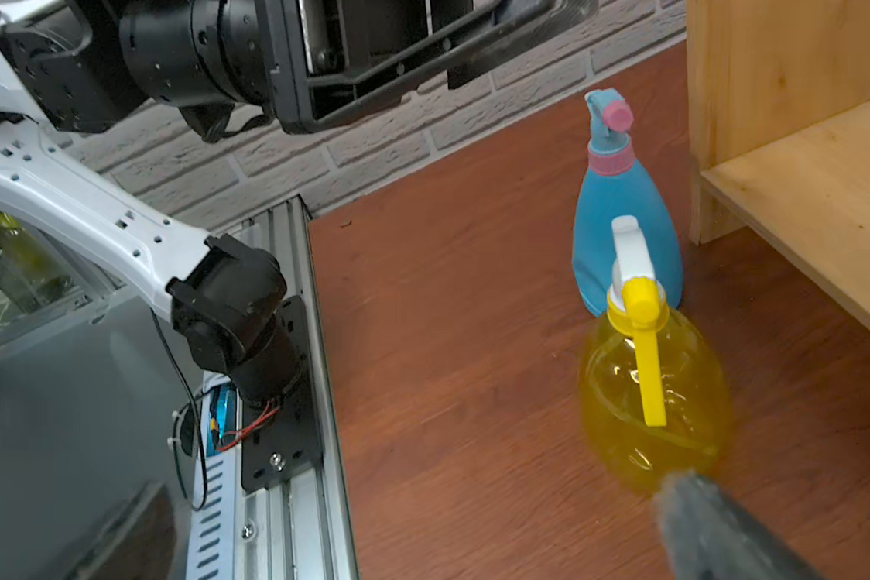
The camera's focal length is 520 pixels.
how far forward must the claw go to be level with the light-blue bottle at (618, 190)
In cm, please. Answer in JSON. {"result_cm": 28.1}
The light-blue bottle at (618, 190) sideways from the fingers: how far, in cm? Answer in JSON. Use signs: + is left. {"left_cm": -13.6}
